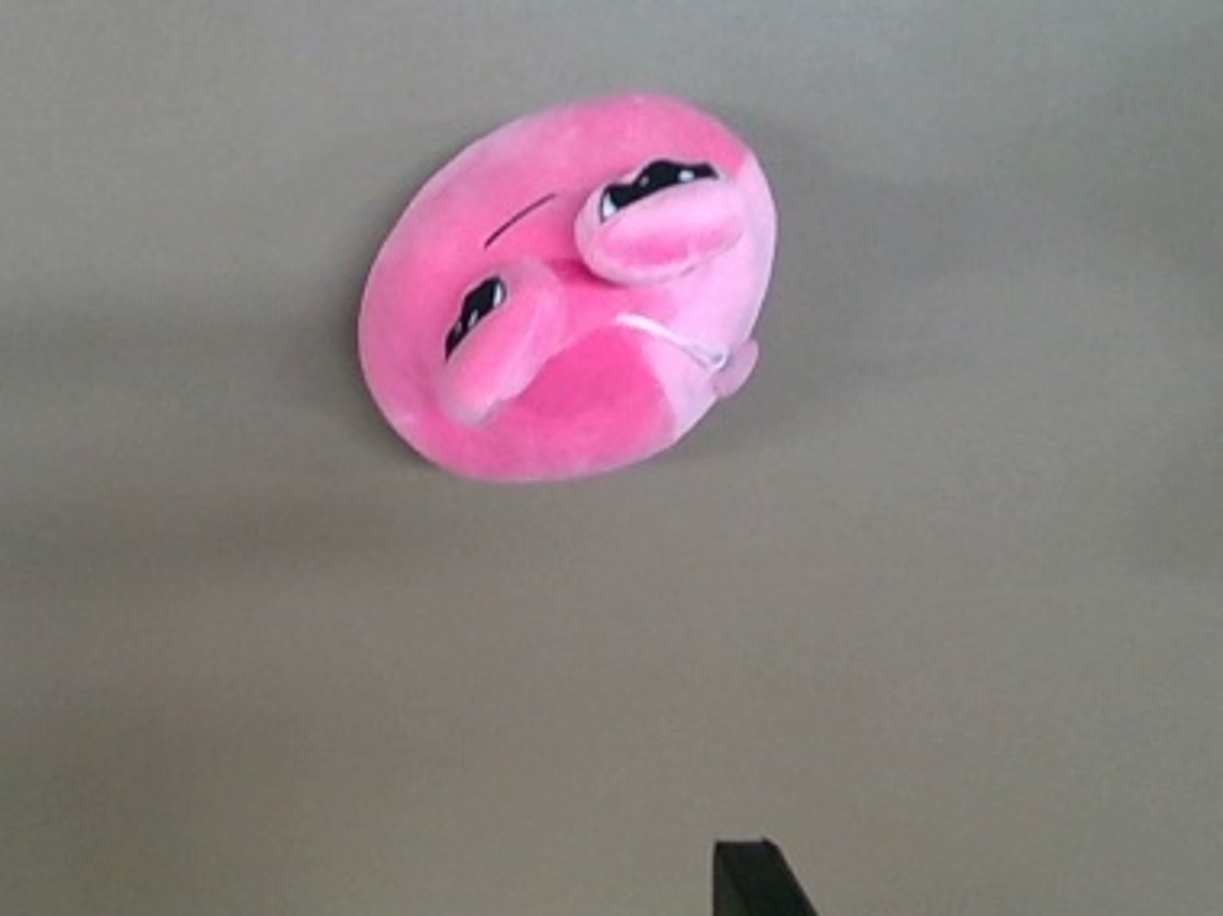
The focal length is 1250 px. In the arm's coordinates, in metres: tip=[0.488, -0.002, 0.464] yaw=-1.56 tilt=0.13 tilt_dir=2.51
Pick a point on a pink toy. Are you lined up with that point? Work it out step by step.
Pink toy: pixel (569, 285)
Spot straight below the gripper: (457, 395)
Gap right in the image ≈ 0.040 m
Gap up in the image ≈ 0.038 m
Image right, in the arm's axes = (cos(yaw), sin(yaw)) = (cos(-1.56), sin(-1.56)) = (0.011, -1.000)
Image up, in the arm's axes = (-sin(yaw), cos(yaw)) = (1.000, 0.011)
Move = gap right * image right + gap up * image up = 0.040 * (0.011, -1.000) + 0.038 * (1.000, 0.011) = (0.038, -0.040) m
Target = tip + move = (0.488, -0.002) + (0.038, -0.040) = (0.526, -0.042) m
Length of the move = sqrt(0.038^2 + (-0.040)^2) = 0.055 m
Lined up (within 0.02 m)? 0.055 >= 0.02, so no
